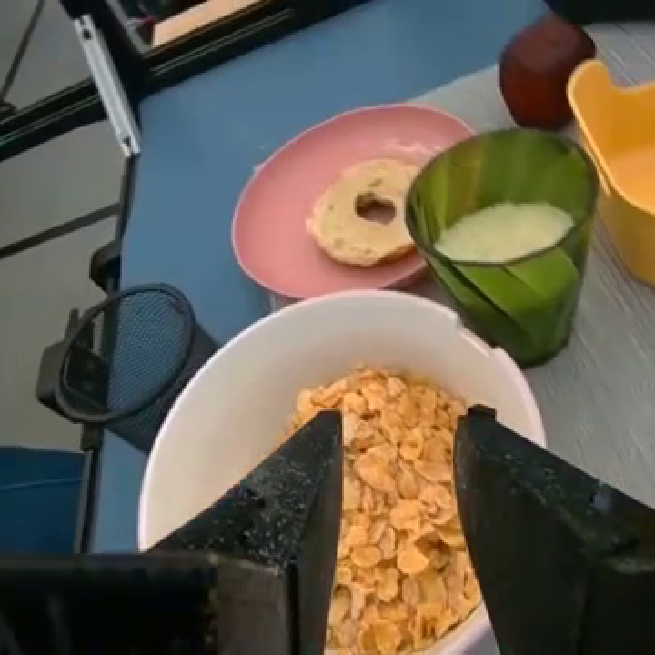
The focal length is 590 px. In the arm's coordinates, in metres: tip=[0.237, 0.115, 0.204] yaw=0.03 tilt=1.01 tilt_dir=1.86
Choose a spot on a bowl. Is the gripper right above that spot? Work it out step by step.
Bowl: pixel (348, 359)
Where the gripper would land: (533, 610)
Error right in the image ≈ -0.065 m
Error up in the image ≈ 0.114 m
Image right, in the arm's axes = (cos(yaw), sin(yaw)) = (cos(0.03), sin(0.03)) = (1.000, 0.030)
Image up, in the arm's axes = (-sin(yaw), cos(yaw)) = (-0.030, 1.000)
Move = error right * image right + error up * image up = -0.065 * (1.000, 0.030) + 0.114 * (-0.030, 1.000) = (-0.068, 0.112) m
Target = tip + move = (0.237, 0.115) + (-0.068, 0.112) = (0.169, 0.227) m
Length of the move = sqrt((-0.068)^2 + 0.112^2) = 0.131 m
Lined up (within 0.02 m)? 0.131 >= 0.02, so no
